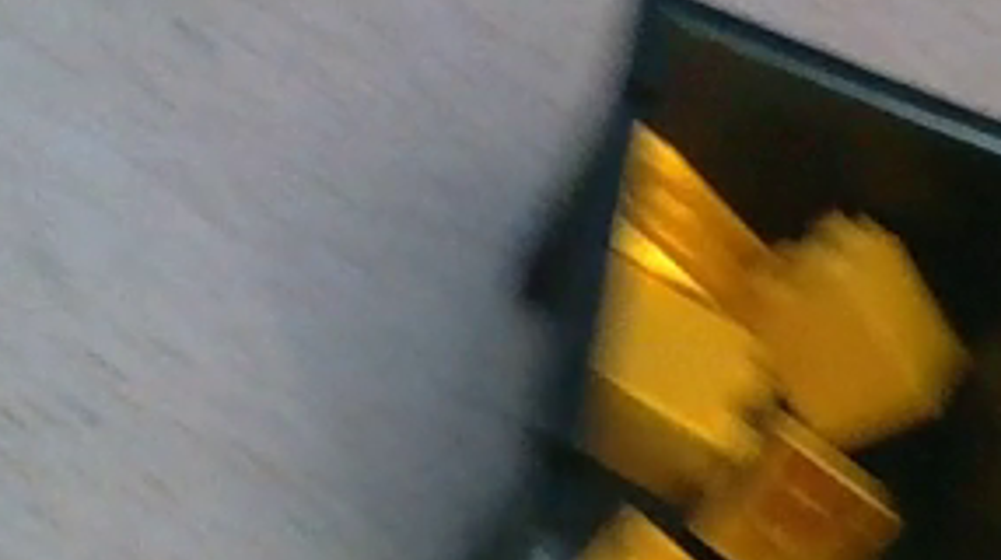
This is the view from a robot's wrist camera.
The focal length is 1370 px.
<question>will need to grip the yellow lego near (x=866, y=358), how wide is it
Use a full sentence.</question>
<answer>The physical width of the yellow lego near (x=866, y=358) comes out to 1.7 inches.</answer>
